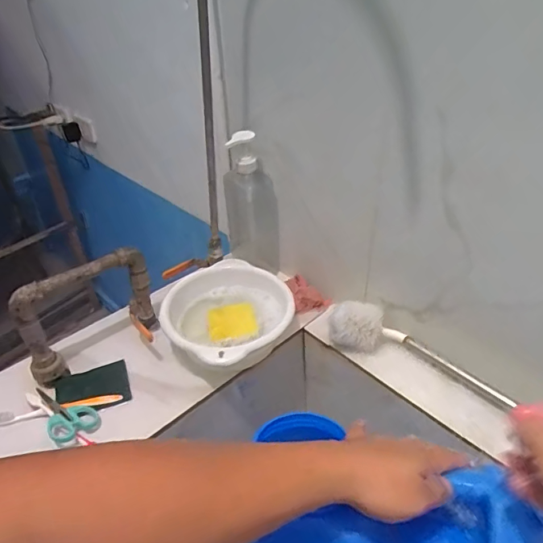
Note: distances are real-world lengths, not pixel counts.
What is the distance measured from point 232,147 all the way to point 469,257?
400 millimetres

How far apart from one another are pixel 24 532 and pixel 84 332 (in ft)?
1.86

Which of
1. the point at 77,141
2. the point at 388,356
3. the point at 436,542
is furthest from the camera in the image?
the point at 77,141

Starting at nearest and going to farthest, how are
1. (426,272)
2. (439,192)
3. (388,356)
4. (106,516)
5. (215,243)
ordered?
(106,516)
(439,192)
(426,272)
(388,356)
(215,243)

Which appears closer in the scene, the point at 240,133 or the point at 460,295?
the point at 460,295

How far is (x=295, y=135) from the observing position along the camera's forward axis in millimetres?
729

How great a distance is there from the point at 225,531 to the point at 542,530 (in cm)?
28.4

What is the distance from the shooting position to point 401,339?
2.252 feet

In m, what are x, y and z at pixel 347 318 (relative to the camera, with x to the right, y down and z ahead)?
(0.115, 0.071, 0.668)

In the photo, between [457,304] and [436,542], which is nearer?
[436,542]

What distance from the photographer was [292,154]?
75.3 cm

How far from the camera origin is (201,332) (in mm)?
700

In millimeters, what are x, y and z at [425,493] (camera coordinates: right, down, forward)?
(133, 191, 382)

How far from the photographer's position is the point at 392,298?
677mm

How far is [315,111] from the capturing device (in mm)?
687

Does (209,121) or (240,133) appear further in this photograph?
(240,133)

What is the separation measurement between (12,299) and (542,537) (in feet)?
2.06

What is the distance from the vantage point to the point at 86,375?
0.67m

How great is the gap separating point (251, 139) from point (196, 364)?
375 mm

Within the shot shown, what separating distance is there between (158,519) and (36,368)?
1.493 ft

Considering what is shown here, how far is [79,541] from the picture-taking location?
9.83 inches

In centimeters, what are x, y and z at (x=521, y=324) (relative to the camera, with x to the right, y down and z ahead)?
(31.2, 6.7, 55.1)

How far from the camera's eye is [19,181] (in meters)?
2.16
